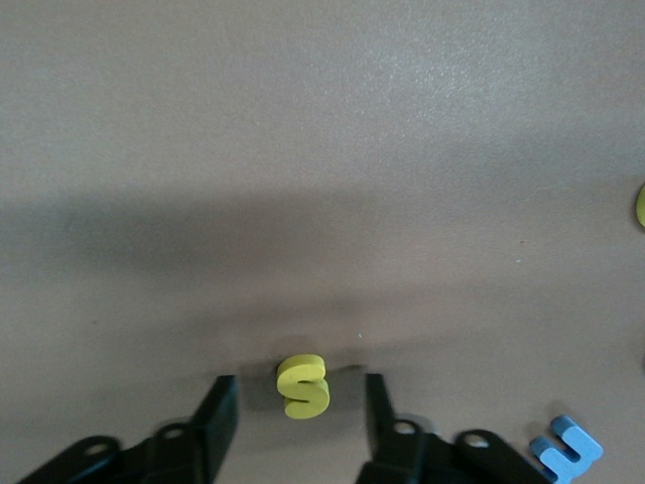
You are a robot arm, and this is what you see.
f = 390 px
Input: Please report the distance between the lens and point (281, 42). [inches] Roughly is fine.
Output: 5 inches
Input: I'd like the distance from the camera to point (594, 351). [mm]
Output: 167 millimetres
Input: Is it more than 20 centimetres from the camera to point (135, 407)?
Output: no
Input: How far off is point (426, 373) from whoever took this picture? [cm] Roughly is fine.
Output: 16 centimetres
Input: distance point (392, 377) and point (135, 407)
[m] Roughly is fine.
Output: 0.11 metres
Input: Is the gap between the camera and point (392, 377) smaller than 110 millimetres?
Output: no
